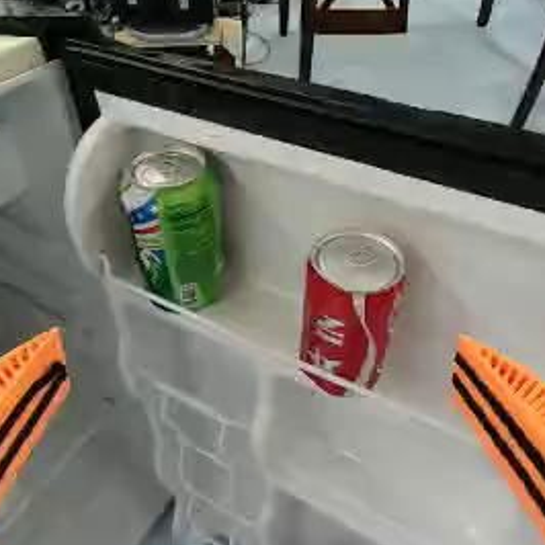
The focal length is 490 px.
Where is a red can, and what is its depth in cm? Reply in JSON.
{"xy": [349, 316], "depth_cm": 27.1}
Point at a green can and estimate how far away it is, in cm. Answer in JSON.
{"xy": [179, 236], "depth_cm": 32.3}
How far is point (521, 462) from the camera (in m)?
0.137
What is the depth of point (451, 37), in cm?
262.5
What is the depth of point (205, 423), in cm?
46.2
